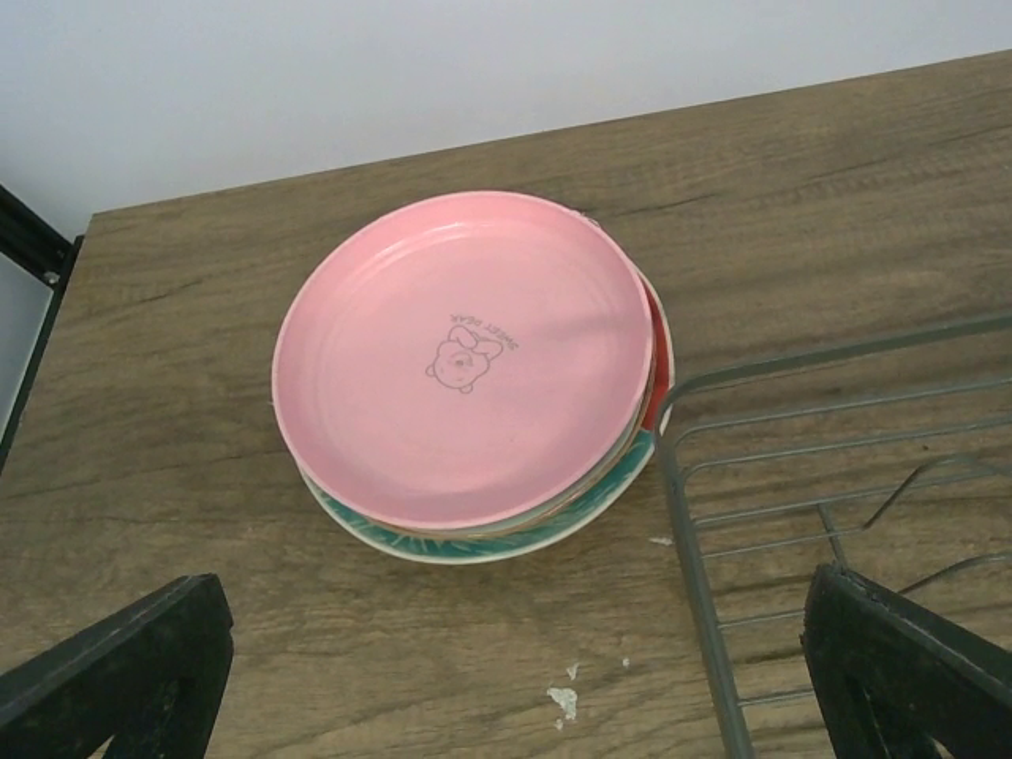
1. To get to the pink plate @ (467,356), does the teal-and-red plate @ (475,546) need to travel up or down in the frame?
up
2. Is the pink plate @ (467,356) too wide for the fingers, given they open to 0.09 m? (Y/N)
Y
